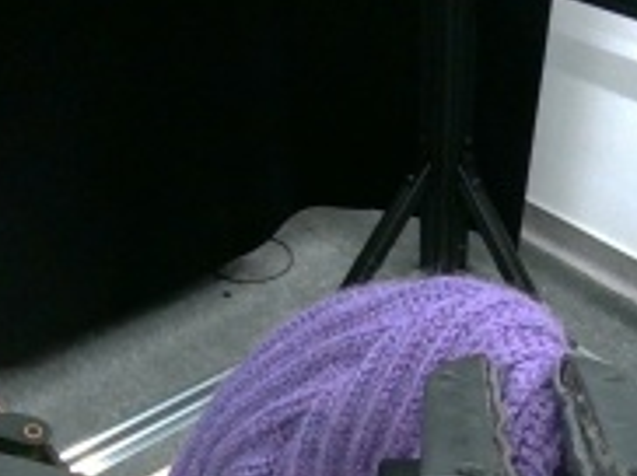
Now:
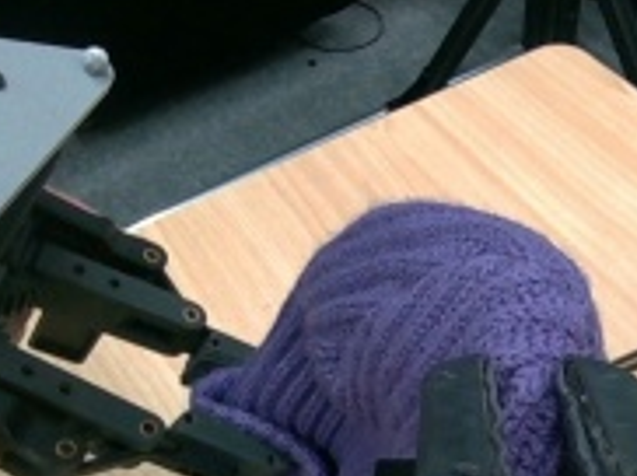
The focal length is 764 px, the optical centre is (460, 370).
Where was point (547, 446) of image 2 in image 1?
moved
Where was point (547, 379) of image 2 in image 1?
moved
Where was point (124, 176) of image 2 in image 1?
[42, 411]
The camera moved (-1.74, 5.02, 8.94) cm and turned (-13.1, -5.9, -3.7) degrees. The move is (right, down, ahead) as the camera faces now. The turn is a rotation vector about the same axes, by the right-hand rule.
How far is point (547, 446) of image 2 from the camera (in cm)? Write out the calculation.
Match in image 1: it moved, so can't triangulate
Depth by eye ≈ 10.2 cm
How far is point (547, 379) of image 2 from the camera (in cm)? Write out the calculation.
Match in image 1: it moved, so can't triangulate
Depth by eye ≈ 11.6 cm
